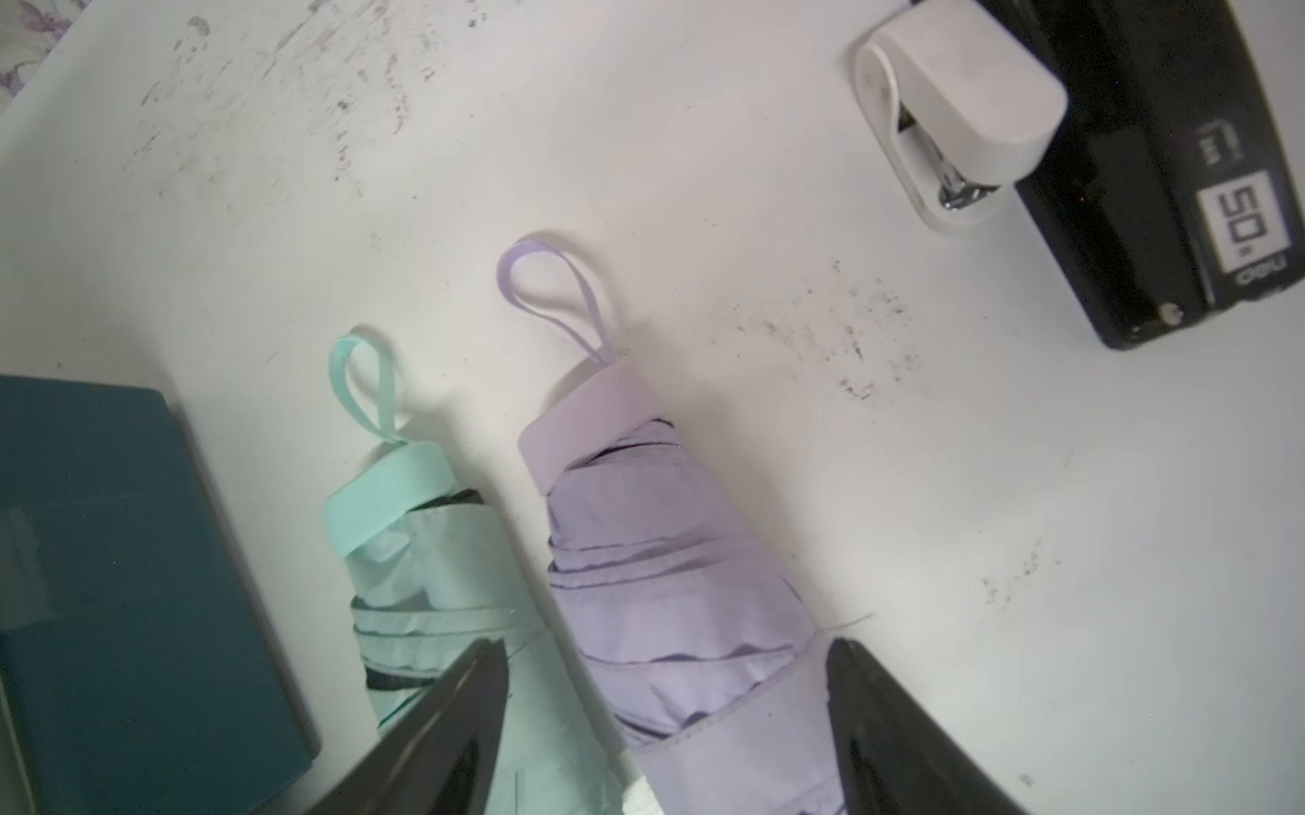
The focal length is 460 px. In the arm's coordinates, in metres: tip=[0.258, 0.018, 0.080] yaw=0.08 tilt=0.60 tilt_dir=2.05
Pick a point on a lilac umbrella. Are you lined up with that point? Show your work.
Lilac umbrella: at (700, 640)
Where the gripper would land if it went straight down: (694, 602)
Offset right in the picture ≈ 0.002 m
Offset up in the picture ≈ -0.010 m
Picture right, in the arm's axes = (cos(yaw), sin(yaw)) = (cos(0.08), sin(0.08)) = (0.997, 0.080)
Picture up, in the arm's axes = (-sin(yaw), cos(yaw)) = (-0.080, 0.997)
Move = offset right × picture right + offset up × picture up = 0.002 × (0.997, 0.080) + (-0.010) × (-0.080, 0.997) = (0.003, -0.010) m
New position = tip + move = (0.258, 0.018) + (0.003, -0.010) = (0.261, 0.008) m
Distance to move = √(0.003² + (-0.010)²) = 0.010 m
Lined up (within 0.02 m)? 0.010 < 0.02, so yes
